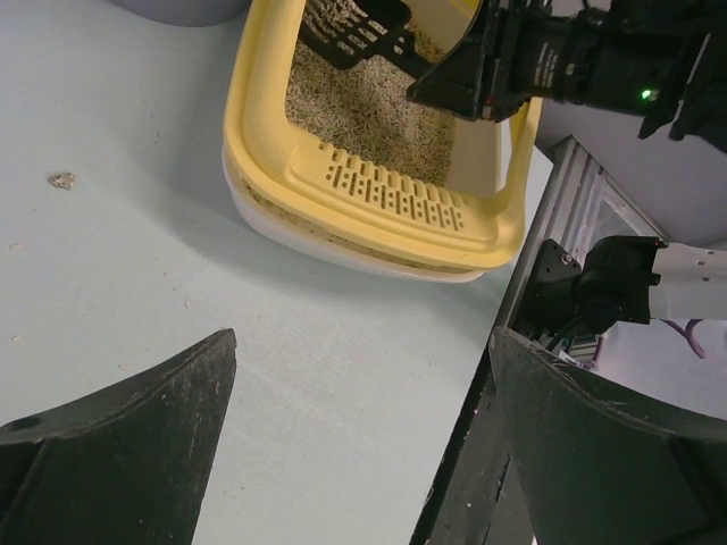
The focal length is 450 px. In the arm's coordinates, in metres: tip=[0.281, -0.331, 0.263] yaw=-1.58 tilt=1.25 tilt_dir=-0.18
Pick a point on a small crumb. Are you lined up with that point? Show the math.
Small crumb: at (64, 181)
Spot straight below the gripper: (228, 386)
Error right in the image ≈ -0.139 m
Error up in the image ≈ 0.152 m
Image right, in the arm's axes = (cos(yaw), sin(yaw)) = (cos(-1.58), sin(-1.58)) = (-0.009, -1.000)
Image up, in the arm's axes = (-sin(yaw), cos(yaw)) = (1.000, -0.009)
Move = error right × image right + error up × image up = -0.139 × (-0.009, -1.000) + 0.152 × (1.000, -0.009) = (0.153, 0.138) m
New position = tip + move = (0.281, -0.331) + (0.153, 0.138) = (0.434, -0.193) m
Length of the move = √(0.153² + 0.138²) = 0.206 m
Lined up (within 0.02 m)? 0.206 ≥ 0.02, so no
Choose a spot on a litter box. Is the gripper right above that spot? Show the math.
Litter box: at (365, 216)
Spot straight below the gripper: (228, 386)
Error right in the image ≈ 0.076 m
Error up in the image ≈ 0.123 m
Image right, in the arm's axes = (cos(yaw), sin(yaw)) = (cos(-1.58), sin(-1.58)) = (-0.009, -1.000)
Image up, in the arm's axes = (-sin(yaw), cos(yaw)) = (1.000, -0.009)
Move = error right × image right + error up × image up = 0.076 × (-0.009, -1.000) + 0.123 × (1.000, -0.009) = (0.122, -0.077) m
New position = tip + move = (0.281, -0.331) + (0.122, -0.077) = (0.403, -0.408) m
Length of the move = √(0.122² + (-0.077)²) = 0.144 m
Lined up (within 0.02 m)? 0.144 ≥ 0.02, so no
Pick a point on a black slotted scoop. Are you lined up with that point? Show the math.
Black slotted scoop: at (347, 31)
Spot straight below the gripper: (228, 386)
Error right in the image ≈ 0.069 m
Error up in the image ≈ 0.331 m
Image right, in the arm's axes = (cos(yaw), sin(yaw)) = (cos(-1.58), sin(-1.58)) = (-0.009, -1.000)
Image up, in the arm's axes = (-sin(yaw), cos(yaw)) = (1.000, -0.009)
Move = error right × image right + error up × image up = 0.069 × (-0.009, -1.000) + 0.331 × (1.000, -0.009) = (0.330, -0.072) m
New position = tip + move = (0.281, -0.331) + (0.330, -0.072) = (0.611, -0.403) m
Length of the move = √(0.330² + (-0.072)²) = 0.338 m
Lined up (within 0.02 m)? 0.338 ≥ 0.02, so no
